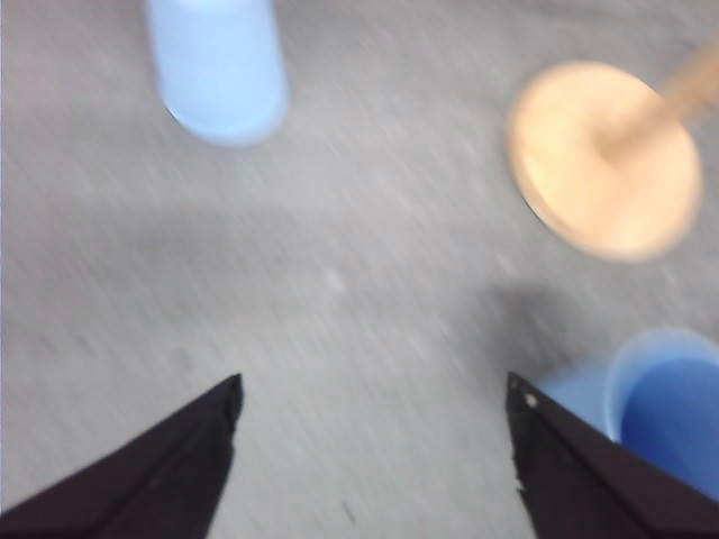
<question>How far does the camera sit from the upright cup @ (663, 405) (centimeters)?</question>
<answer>approximately 30.0 centimeters</answer>
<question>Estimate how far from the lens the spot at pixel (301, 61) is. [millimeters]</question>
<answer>approximately 380 millimeters</answer>
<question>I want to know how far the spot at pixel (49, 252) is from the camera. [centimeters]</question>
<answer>approximately 31.7 centimeters</answer>
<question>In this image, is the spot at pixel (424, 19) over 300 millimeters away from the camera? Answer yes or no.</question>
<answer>yes</answer>
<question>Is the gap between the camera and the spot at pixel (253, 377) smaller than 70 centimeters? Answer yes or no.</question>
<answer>yes</answer>
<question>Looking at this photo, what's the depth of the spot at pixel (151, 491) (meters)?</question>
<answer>approximately 0.083 meters</answer>
